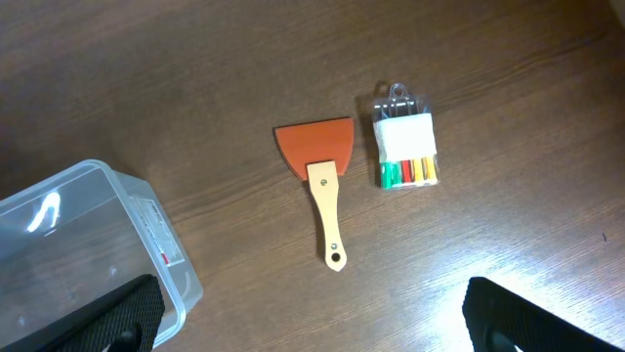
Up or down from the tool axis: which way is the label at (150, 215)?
Move down.
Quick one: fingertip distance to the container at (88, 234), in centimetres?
40.5 cm, roughly.
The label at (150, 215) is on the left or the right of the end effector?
Going by the photo, left.
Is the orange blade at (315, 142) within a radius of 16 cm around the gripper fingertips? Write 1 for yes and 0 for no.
0
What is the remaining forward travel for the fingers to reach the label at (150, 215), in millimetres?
About 227 mm along the axis.
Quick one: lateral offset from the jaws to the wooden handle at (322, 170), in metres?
Just about 0.014 m right.
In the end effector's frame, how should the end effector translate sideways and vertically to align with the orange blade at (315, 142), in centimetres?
Shift 0.6 cm right and 5.5 cm down.
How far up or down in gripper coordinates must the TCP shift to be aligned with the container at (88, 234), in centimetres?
Move 15.8 cm down.
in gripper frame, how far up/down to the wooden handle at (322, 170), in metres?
Shift 0.083 m down.
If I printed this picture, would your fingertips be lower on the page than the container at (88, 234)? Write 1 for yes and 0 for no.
1.
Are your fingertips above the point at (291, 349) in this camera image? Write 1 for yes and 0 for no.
1.
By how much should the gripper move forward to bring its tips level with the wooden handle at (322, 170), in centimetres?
27.8 cm more.
